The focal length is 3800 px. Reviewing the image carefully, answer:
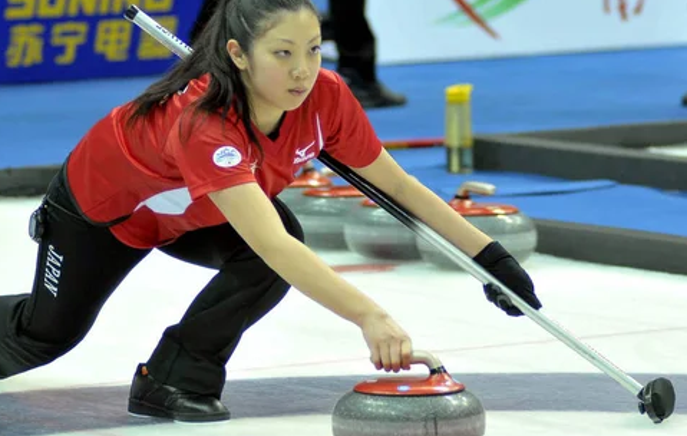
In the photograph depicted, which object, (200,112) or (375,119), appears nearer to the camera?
(200,112)

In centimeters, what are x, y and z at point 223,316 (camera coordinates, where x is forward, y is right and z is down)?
(699, -22, 18)

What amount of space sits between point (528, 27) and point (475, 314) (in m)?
14.6

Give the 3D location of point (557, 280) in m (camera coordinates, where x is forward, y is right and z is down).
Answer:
(10.15, 0.57, 0.17)

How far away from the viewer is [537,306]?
690 cm

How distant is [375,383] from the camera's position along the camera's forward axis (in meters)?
6.21

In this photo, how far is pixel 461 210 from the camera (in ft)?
34.1

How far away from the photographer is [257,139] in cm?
658

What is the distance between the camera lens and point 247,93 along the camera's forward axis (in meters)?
6.56

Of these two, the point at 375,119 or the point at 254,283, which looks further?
the point at 375,119

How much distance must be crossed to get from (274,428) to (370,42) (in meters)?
11.3

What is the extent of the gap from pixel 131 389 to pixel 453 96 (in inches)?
280

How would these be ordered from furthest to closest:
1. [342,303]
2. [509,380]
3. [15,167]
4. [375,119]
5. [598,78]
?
[598,78] → [375,119] → [15,167] → [509,380] → [342,303]

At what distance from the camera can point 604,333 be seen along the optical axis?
8588 millimetres

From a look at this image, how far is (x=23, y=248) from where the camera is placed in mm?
11332

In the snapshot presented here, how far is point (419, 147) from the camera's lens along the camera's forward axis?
15.7 metres

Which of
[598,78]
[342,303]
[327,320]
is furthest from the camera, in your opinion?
[598,78]

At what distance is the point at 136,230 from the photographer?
7139mm

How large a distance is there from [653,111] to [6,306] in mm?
10480

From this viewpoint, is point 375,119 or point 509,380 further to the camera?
point 375,119

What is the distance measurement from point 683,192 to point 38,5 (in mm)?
8046

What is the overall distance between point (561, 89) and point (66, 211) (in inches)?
507

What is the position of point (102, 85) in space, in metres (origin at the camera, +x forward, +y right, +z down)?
(21.04, -1.33, -0.74)
